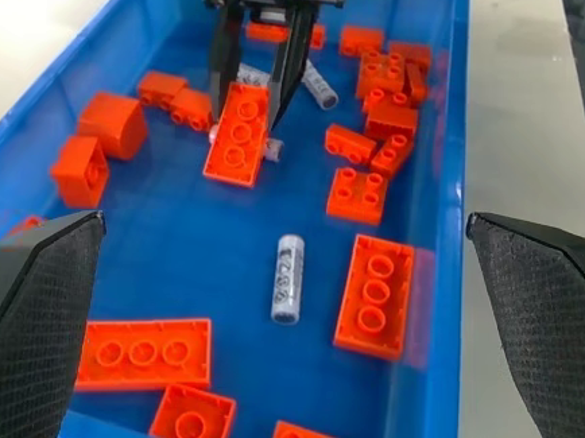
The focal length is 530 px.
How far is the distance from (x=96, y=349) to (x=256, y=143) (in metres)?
0.14

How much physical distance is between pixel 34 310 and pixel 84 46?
0.865 feet

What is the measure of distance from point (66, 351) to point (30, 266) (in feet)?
0.05

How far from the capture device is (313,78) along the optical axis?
13.60 inches

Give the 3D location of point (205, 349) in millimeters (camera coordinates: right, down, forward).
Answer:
(-37, 56, 227)

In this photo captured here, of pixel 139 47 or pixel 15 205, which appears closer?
pixel 15 205

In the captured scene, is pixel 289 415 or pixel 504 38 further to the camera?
pixel 504 38

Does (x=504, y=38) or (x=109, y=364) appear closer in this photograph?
(x=109, y=364)

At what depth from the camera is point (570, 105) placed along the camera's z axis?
379 mm

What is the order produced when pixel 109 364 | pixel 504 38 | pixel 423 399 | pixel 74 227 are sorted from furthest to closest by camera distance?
pixel 504 38, pixel 109 364, pixel 423 399, pixel 74 227

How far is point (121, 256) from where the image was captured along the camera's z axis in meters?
0.26

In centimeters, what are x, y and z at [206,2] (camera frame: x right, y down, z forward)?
(-5.0, -12.6, 29.9)

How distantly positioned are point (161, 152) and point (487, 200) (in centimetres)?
19.0

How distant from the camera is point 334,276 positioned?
0.27 m

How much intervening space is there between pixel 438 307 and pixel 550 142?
204 mm

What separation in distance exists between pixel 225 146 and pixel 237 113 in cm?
2.0

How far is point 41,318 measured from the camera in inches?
2.75

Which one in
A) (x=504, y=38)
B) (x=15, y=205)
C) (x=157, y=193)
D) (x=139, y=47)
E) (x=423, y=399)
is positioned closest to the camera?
(x=423, y=399)

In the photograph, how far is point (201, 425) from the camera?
0.20m

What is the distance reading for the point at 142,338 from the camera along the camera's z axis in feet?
0.74

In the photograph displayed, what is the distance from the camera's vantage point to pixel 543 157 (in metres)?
0.34

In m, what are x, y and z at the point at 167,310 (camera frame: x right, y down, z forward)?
(-0.059, 0.043, 0.246)

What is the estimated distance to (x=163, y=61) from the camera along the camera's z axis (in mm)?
369
